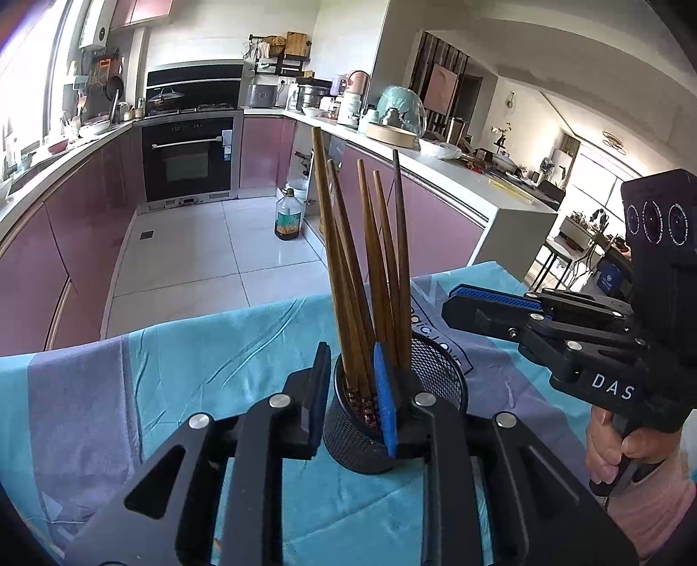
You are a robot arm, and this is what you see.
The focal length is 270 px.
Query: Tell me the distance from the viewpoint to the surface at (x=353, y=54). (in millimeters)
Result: 1390 mm
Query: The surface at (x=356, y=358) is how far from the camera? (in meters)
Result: 0.155 m
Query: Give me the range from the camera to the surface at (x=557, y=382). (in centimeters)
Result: 7.8 cm
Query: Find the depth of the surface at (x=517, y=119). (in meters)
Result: 3.568 m
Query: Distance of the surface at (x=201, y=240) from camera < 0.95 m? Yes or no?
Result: no
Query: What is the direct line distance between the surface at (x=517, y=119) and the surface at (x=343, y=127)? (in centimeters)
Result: 449.3 cm
